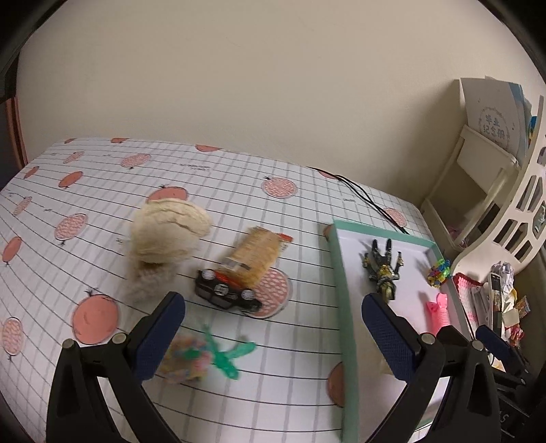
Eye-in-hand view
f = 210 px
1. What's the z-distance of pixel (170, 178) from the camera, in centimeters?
Close to 34.0 cm.
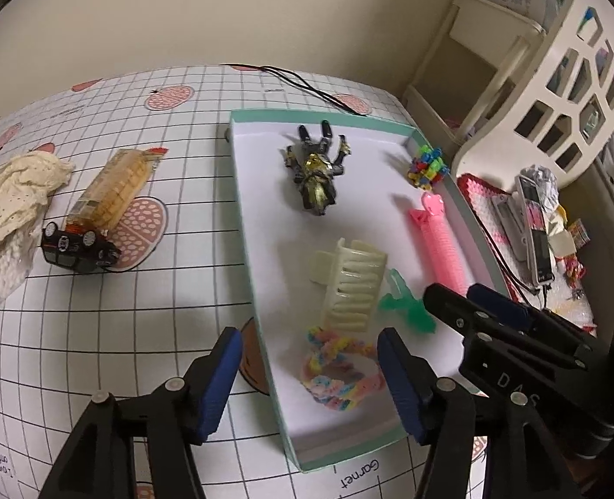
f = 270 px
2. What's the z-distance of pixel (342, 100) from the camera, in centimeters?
Close to 35.6 cm.
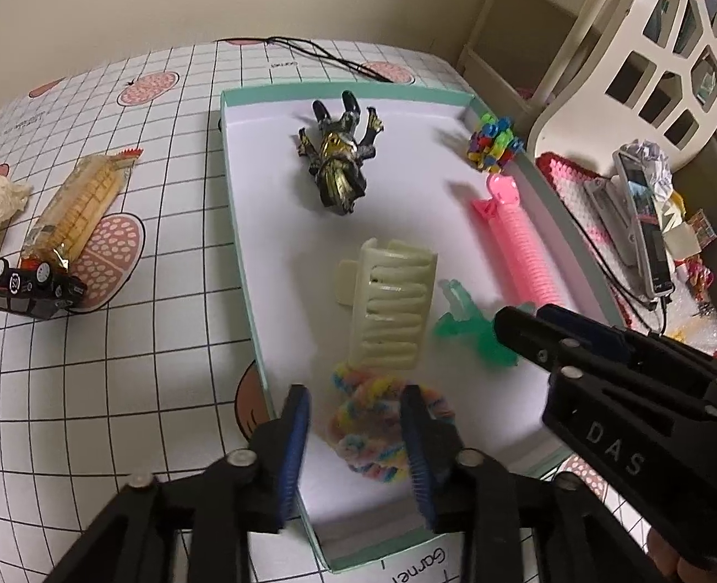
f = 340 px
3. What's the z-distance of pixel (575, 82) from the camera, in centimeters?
Close to 22.8 cm.
